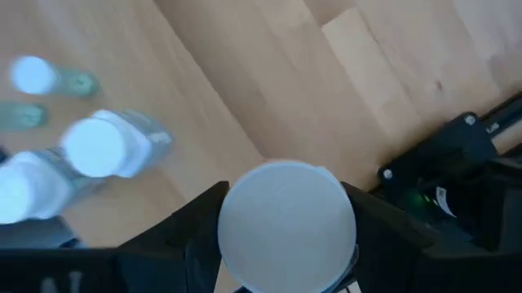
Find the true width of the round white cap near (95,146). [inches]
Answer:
1.5 in
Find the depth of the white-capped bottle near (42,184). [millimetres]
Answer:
181 mm
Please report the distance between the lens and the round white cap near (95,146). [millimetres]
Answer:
170 mm
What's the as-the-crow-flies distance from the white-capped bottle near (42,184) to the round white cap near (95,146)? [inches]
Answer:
2.0 in
